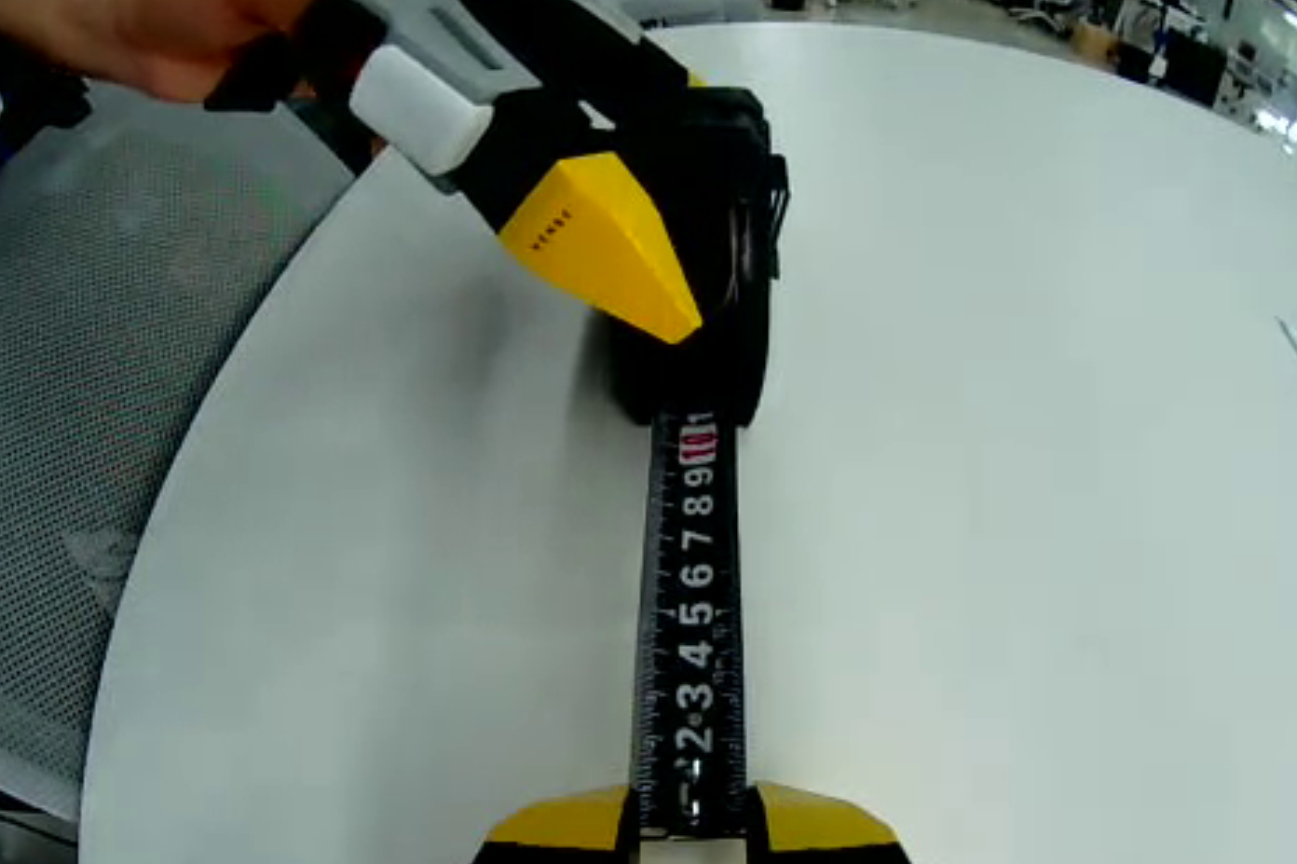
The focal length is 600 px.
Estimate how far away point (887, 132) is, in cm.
27.6
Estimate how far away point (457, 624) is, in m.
0.156
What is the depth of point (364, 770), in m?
0.136
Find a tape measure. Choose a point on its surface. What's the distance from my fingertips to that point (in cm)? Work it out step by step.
Where the fingertips would meet: pixel (691, 782), depth ≈ 12.5 cm
Tape measure: pixel (691, 622), depth ≈ 13.2 cm
Forward = object depth - fingertip depth = 13.2 - 12.5 = 0.7 cm
Right of the fingertips ≈ 0.0 cm
Down from the fingertips ≈ -3.7 cm
Straight-line distance = √(forward² + right² + down²) = √(0.7² + 0.0² + (-3.7)²) = 3.8 cm
